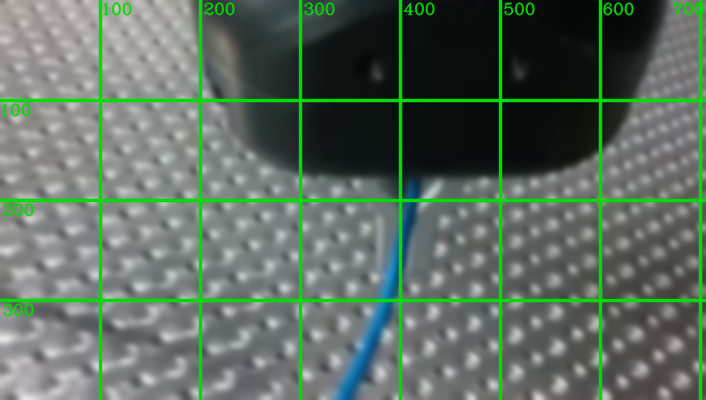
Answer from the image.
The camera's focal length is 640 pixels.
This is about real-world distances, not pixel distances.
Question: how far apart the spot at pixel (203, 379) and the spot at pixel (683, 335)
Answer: Straight line: 23.1 cm.

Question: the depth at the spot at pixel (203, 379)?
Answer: Around 25.9 cm.

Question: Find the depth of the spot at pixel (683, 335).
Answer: It's roughly 31.6 cm from the lens.

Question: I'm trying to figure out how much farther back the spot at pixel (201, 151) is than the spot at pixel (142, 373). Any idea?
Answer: Something like 9.2 cm.

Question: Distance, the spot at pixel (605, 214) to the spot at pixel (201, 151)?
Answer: About 22.9 cm apart.

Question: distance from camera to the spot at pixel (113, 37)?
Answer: That's 40.6 cm.

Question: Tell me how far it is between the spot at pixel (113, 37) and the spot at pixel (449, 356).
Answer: Roughly 28.4 cm.

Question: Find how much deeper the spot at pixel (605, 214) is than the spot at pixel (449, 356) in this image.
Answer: Something like 8.1 cm.

